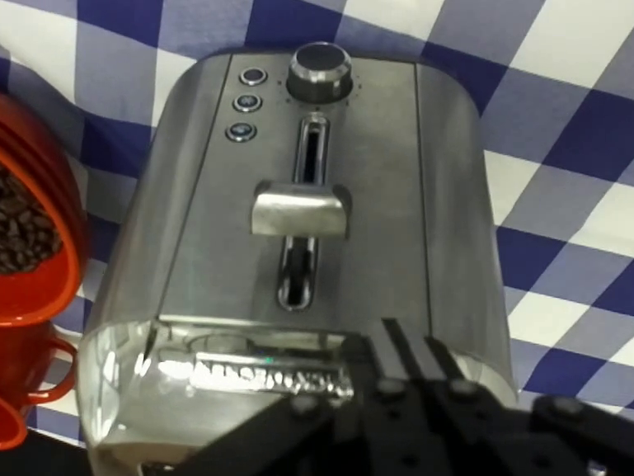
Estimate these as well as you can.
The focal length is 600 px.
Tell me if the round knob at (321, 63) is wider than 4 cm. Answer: no
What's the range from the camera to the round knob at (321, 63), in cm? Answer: 24.0
